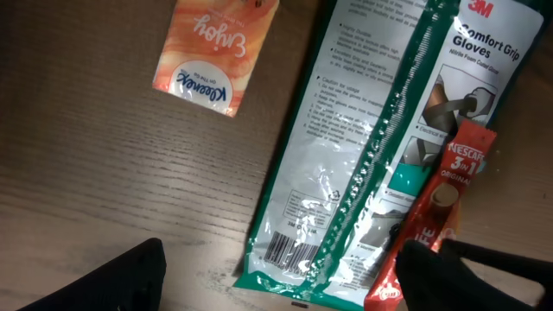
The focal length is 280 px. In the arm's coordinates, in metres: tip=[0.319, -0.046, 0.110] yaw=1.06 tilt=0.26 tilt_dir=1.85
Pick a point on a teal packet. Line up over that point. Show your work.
Teal packet: at (369, 130)
Going straight down, the gripper lands at: (247, 157)
Gap right in the image ≈ 0.078 m
Gap up in the image ≈ 0.025 m
Image right, in the arm's axes = (cos(yaw), sin(yaw)) = (cos(1.06), sin(1.06)) = (0.489, 0.872)
Image up, in the arm's axes = (-sin(yaw), cos(yaw)) = (-0.872, 0.489)
Move = gap right * image right + gap up * image up = 0.078 * (0.489, 0.872) + 0.025 * (-0.872, 0.489) = (0.016, 0.080) m
New position = tip + move = (0.319, -0.046) + (0.016, 0.080) = (0.335, 0.034) m
Length of the move = sqrt(0.016^2 + 0.080^2) = 0.082 m
Lined up before moving (within 0.02 m)? 0.082 >= 0.02, so no
